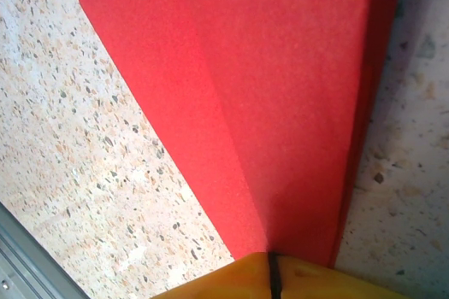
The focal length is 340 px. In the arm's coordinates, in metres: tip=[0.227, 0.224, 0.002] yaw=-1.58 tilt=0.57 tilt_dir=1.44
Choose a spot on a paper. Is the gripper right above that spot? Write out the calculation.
Paper: pixel (254, 67)
Where the gripper would land: (278, 271)
Offset right in the picture ≈ -0.004 m
Offset up in the picture ≈ 0.056 m
Picture right, in the arm's axes = (cos(yaw), sin(yaw)) = (cos(-1.58), sin(-1.58)) = (-0.009, -1.000)
Picture up, in the arm's axes = (-sin(yaw), cos(yaw)) = (1.000, -0.009)
Move = offset right × picture right + offset up × picture up = -0.004 × (-0.009, -1.000) + 0.056 × (1.000, -0.009) = (0.056, 0.003) m
New position = tip + move = (0.227, 0.224) + (0.056, 0.003) = (0.283, 0.227) m
Distance to move = √(0.056² + 0.003²) = 0.056 m
Lined up (within 0.02 m)? 0.056 ≥ 0.02, so no
